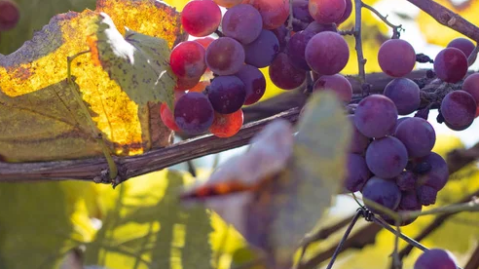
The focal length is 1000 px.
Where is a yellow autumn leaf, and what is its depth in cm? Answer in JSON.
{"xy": [76, 103], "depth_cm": 47.8}
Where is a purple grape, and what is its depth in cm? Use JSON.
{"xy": [376, 116], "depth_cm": 39.6}
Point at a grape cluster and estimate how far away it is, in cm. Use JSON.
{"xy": [254, 38], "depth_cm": 43.2}
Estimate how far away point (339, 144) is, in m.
0.333
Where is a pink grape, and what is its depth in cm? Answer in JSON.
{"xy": [327, 53], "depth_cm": 41.5}
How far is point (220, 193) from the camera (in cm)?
32.6
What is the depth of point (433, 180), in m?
0.409
